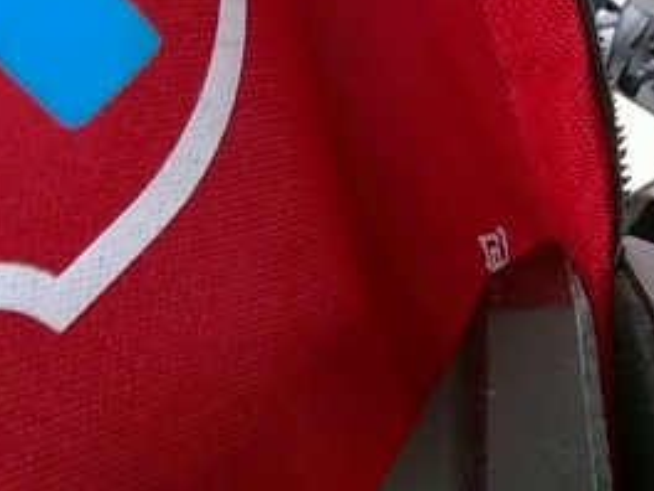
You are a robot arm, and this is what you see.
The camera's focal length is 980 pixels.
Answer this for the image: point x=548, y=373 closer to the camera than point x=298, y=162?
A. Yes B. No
A
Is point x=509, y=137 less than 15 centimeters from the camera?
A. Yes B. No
A
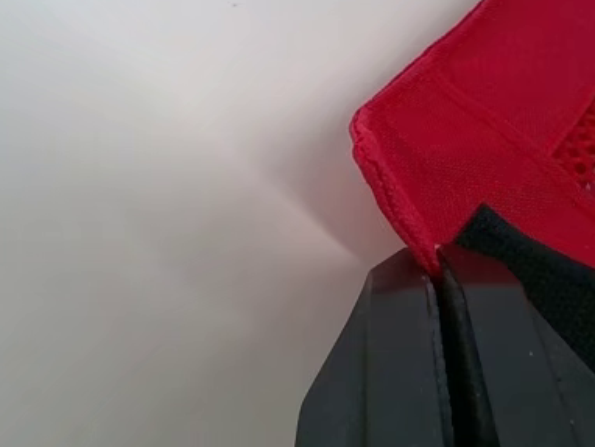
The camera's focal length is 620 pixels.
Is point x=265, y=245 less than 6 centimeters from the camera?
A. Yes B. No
B
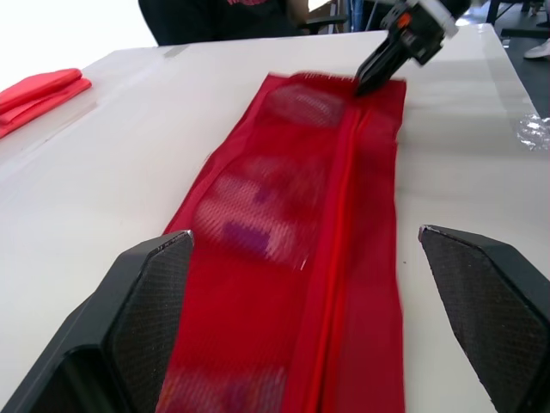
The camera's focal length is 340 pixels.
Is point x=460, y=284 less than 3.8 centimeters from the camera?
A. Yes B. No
B
